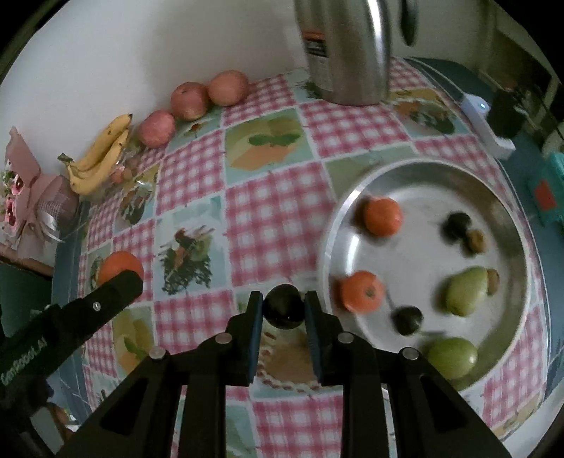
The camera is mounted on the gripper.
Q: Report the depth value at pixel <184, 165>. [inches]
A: about 11.6 inches
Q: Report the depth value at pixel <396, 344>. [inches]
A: about 6.2 inches
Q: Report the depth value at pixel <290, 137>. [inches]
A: about 10.1 inches
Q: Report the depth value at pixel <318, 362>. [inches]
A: about 2.8 inches
